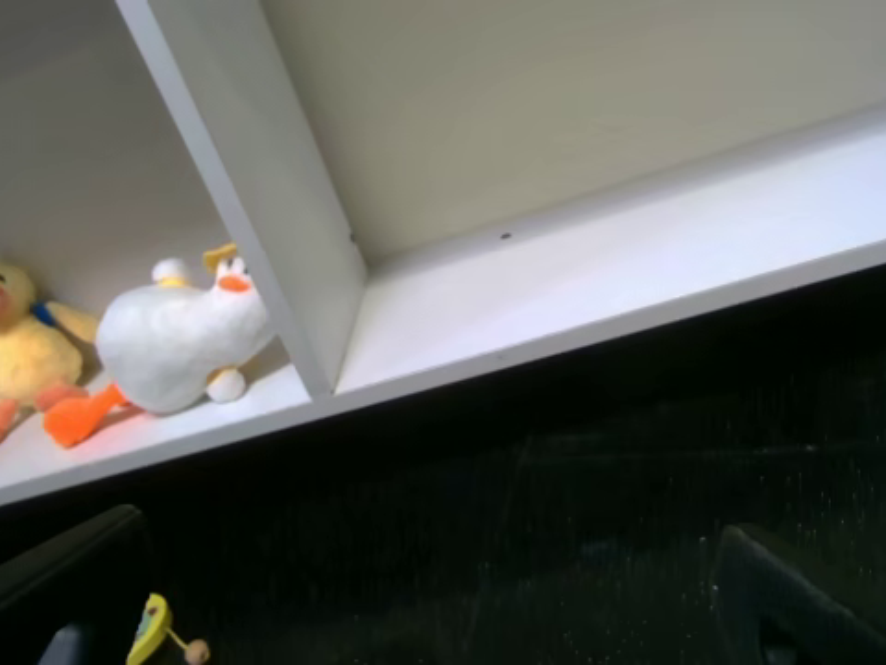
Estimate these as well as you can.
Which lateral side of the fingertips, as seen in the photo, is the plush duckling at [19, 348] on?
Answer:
Left.
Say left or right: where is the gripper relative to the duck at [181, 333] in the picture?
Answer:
Right.
